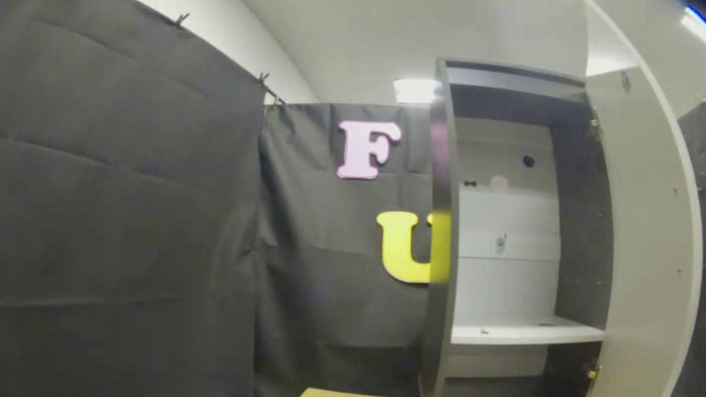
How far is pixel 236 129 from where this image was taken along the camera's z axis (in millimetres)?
1357

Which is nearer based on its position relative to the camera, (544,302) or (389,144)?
(544,302)

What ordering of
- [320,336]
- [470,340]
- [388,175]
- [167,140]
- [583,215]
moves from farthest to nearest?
[388,175], [320,336], [167,140], [583,215], [470,340]

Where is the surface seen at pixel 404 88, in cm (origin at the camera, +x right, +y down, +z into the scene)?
(61.8, -147.1, 355.6)

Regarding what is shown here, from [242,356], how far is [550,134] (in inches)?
57.03

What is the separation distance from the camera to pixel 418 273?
48.92 inches

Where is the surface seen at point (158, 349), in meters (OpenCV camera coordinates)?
(-0.568, 0.481, 0.717)

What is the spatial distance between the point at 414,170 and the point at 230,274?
38.81 inches

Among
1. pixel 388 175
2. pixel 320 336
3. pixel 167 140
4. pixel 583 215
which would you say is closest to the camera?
pixel 583 215

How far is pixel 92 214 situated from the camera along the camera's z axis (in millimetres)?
629

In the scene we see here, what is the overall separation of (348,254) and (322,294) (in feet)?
0.69

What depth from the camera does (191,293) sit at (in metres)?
0.92

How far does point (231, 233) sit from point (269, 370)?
0.66 m

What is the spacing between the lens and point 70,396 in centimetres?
39.2

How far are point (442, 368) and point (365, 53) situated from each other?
345.8 cm

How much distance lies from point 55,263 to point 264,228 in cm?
91.1

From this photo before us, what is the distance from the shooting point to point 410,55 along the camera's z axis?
10.362 ft

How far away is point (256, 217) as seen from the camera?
137.0 centimetres

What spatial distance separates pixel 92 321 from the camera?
0.55m

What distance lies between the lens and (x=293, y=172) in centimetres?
148.8

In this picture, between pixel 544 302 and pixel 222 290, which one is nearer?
pixel 544 302

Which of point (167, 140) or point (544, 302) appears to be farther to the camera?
point (167, 140)

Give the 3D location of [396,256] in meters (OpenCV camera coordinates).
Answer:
(0.179, 0.260, 1.282)
